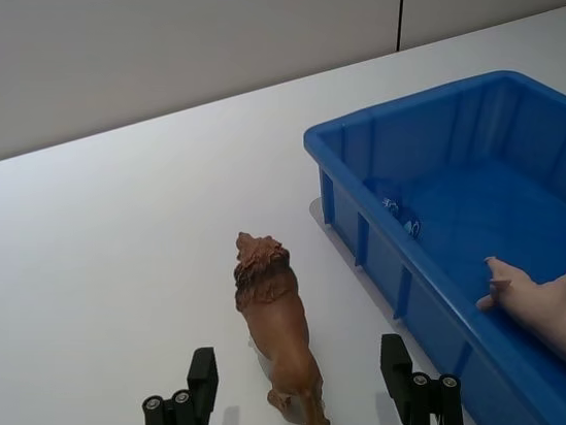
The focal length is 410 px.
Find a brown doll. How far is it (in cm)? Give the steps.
Pixel: (268, 301)
Edges: (255, 341), (307, 327)
Size in pixels = √((307 - 255)² + (341 - 327)²) = 54 px
Actual size ≈ 2.6 cm
Depth = focal length × actual size / size in pixels = 410 × 2.6 / 54 = 19.7 cm
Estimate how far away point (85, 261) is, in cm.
30.4
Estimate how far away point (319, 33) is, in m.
0.482
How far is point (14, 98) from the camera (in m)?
0.396
